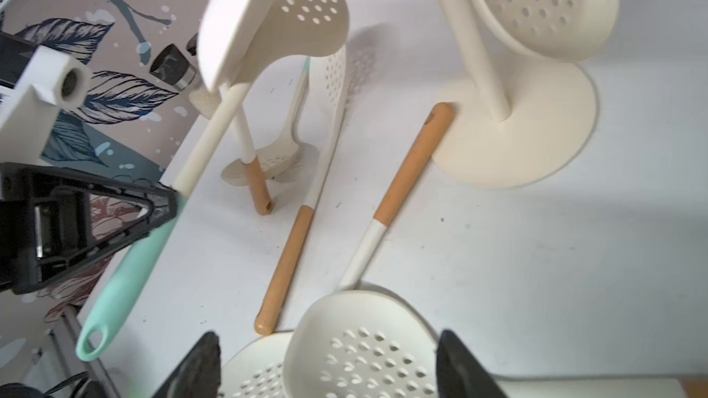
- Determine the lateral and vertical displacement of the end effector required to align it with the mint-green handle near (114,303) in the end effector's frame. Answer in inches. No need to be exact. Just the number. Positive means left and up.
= [5, -3]
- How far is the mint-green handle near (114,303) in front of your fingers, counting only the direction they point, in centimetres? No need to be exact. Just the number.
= 9
